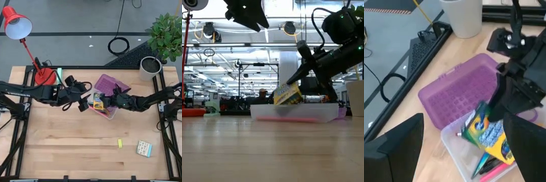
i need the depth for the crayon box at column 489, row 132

265 millimeters

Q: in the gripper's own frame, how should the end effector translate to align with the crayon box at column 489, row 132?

54 millimeters right; 96 millimeters down

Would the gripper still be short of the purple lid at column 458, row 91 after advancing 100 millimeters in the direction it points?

yes

